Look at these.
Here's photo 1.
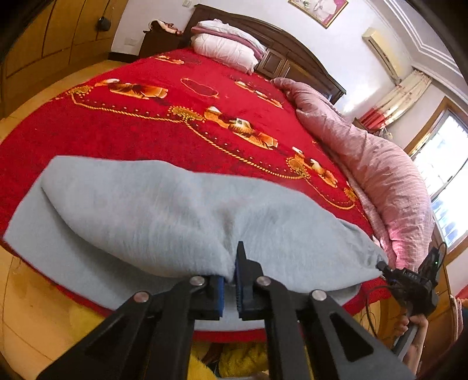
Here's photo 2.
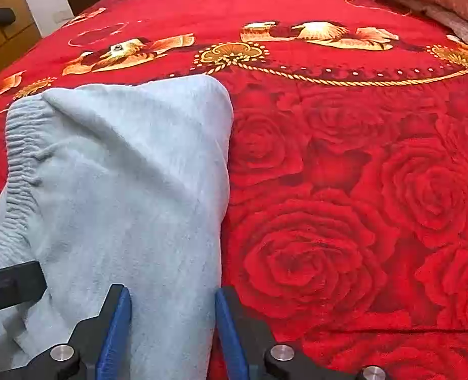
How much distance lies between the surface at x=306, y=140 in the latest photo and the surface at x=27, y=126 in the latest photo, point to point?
Roughly 17.6 centimeters
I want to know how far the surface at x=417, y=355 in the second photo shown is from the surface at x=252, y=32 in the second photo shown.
Roughly 38.1 centimeters
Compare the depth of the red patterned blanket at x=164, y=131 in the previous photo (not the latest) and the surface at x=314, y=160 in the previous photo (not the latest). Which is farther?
The surface at x=314, y=160 in the previous photo (not the latest)
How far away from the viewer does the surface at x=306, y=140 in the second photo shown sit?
Roughly 20.6 centimeters
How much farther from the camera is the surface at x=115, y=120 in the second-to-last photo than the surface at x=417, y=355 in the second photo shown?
13.3 centimeters
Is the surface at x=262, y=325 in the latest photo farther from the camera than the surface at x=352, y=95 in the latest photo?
No
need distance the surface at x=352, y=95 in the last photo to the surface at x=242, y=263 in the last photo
Roughly 17.6 centimeters
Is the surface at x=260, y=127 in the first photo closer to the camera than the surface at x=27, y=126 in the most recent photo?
No
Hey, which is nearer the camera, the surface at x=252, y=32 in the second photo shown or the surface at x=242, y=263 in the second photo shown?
The surface at x=242, y=263 in the second photo shown
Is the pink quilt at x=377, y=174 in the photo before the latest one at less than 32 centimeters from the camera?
No
